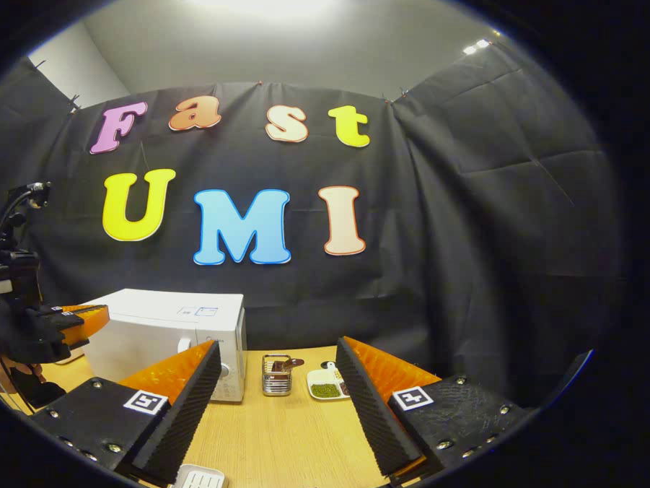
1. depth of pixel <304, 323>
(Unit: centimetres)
approx. 79.1 cm
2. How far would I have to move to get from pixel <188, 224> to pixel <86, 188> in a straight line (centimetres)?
approx. 54.6 cm
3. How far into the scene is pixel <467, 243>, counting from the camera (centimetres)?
approx. 72.6 cm
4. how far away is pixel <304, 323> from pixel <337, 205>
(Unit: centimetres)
approx. 51.3 cm
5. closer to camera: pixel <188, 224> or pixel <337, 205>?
pixel <188, 224>
